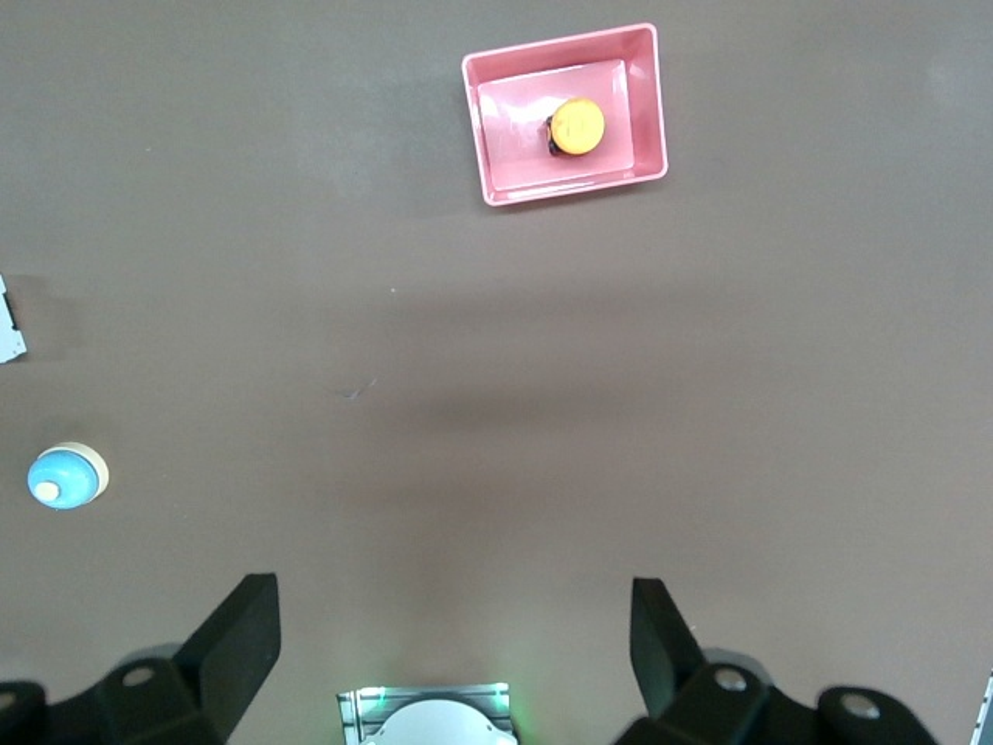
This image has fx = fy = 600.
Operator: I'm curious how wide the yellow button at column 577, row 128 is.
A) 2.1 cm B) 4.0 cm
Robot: B
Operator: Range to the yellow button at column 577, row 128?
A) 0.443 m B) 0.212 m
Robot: A
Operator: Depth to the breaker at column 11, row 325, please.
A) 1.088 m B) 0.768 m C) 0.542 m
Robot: C
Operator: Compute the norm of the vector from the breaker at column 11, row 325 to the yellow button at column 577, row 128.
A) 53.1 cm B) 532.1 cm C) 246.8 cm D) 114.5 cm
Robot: A
